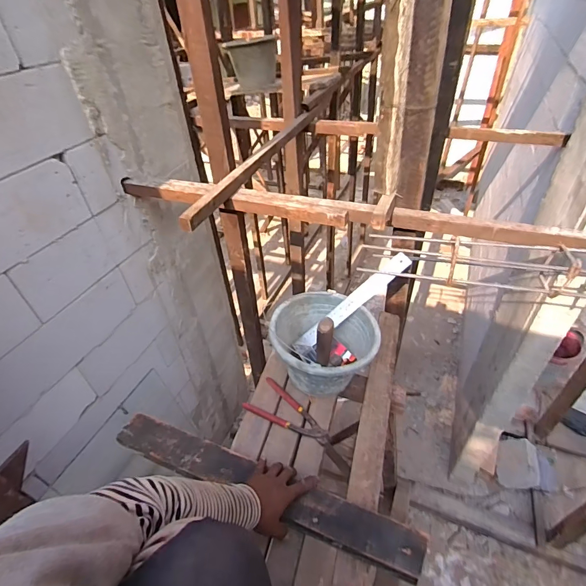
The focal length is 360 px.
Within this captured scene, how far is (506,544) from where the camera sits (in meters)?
1.749

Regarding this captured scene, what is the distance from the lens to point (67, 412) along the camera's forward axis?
3.828 ft

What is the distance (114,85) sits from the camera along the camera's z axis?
3.491 feet

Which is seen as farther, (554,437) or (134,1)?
(554,437)

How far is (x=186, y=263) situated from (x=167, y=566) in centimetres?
139.3

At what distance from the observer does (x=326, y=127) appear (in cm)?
156.2

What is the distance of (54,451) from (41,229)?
708 millimetres

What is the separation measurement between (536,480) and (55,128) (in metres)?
2.524

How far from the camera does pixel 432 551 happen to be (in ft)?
5.805

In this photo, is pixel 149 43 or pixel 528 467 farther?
pixel 528 467

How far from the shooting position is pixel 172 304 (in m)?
1.528

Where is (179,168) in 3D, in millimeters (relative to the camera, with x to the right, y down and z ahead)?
(-449, -495, 1427)

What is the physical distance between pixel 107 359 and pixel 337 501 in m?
0.980

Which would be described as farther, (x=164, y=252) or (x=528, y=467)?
(x=528, y=467)

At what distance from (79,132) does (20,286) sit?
45.1 centimetres

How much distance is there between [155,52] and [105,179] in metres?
0.475

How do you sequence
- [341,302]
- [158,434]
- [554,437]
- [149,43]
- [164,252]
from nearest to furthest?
[158,434]
[341,302]
[149,43]
[164,252]
[554,437]

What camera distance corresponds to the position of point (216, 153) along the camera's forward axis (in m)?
1.072

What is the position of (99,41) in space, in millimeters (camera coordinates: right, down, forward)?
(-537, -698, 998)

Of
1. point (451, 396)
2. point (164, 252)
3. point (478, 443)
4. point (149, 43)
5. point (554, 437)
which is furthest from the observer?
point (451, 396)

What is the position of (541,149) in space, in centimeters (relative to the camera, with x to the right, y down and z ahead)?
(108.7, -62.8, 157.1)

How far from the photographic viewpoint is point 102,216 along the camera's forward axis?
112.9cm

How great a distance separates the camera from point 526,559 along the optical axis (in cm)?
169.7
